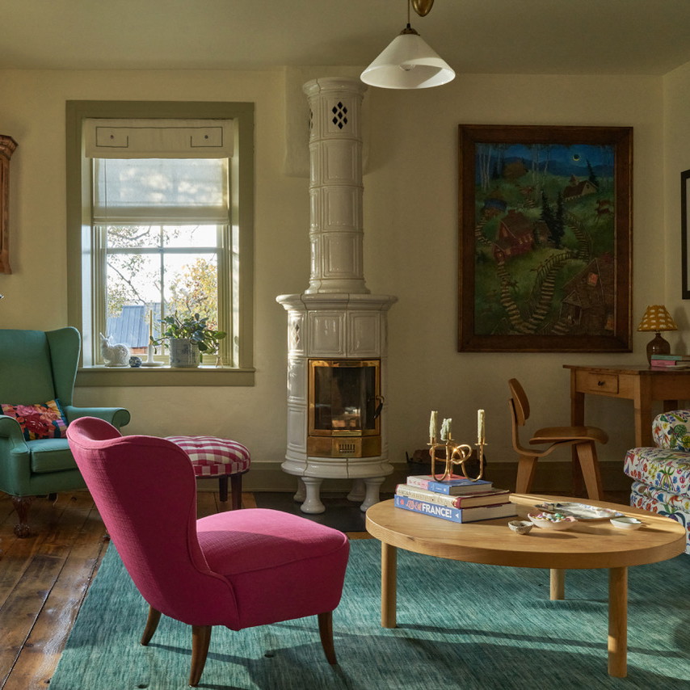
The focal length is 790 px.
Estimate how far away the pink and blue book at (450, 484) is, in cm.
267.6
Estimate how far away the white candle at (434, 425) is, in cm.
273.8
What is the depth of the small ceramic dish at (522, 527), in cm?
246.5
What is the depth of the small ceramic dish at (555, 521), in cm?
255.3
